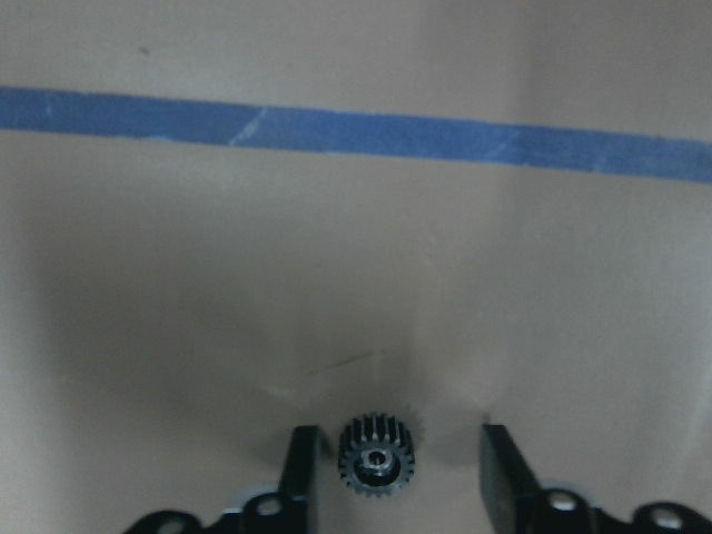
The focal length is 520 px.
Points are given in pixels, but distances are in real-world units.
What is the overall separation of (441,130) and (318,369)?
73mm

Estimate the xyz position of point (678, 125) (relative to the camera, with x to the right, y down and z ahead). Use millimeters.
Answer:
(78, -35, 126)

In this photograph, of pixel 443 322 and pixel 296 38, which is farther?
pixel 443 322

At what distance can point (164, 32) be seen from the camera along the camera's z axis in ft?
0.39

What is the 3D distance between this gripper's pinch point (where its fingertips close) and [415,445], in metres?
0.008

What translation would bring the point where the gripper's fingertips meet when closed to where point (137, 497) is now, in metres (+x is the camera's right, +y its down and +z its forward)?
(-0.082, 0.014, 0.000)

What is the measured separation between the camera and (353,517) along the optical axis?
0.537 ft

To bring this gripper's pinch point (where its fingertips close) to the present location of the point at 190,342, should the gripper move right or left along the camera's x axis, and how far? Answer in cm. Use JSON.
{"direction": "left", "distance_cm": 5.9}

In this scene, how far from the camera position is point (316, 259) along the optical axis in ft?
0.45

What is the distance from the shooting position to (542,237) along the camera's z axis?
135 mm

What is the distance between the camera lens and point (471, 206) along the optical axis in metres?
0.13

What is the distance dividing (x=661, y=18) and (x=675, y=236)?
5.4 cm

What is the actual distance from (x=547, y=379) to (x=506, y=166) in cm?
6.3

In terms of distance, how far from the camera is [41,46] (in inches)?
4.71

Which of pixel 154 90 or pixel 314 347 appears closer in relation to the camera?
pixel 154 90

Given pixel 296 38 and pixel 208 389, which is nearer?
pixel 296 38

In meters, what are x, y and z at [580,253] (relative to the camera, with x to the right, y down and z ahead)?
(0.059, -0.004, 0.137)

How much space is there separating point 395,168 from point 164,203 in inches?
2.34

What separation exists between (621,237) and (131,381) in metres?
0.14

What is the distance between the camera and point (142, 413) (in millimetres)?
151

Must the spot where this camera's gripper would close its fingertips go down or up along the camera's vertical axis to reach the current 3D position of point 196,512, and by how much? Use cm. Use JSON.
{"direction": "down", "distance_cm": 1.9}

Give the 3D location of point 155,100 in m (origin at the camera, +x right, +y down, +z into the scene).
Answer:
(-0.049, -0.040, 0.124)

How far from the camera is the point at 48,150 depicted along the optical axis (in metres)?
0.13

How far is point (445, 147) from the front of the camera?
0.419 feet

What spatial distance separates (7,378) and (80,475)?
37 millimetres
